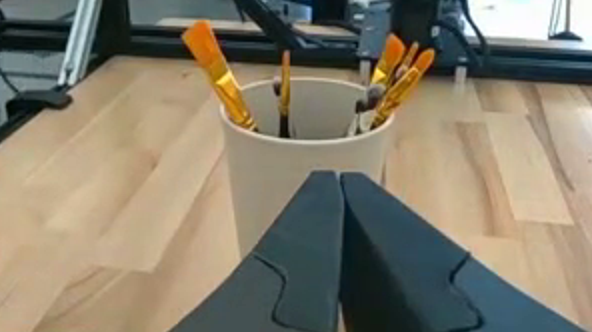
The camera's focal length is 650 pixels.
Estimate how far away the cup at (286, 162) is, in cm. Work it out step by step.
True size ≈ 7.4 cm
Opposite edges: (231, 171), (387, 147)
Size in the image = sqrt((387 - 231)^2 + (171 - 147)^2) = 158 px
Depth = focal length * true size / size in the image = 650 * 7.4 / 158 = 30.4 cm
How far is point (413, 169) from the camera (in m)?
0.53
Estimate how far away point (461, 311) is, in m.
0.06
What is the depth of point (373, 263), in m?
0.08
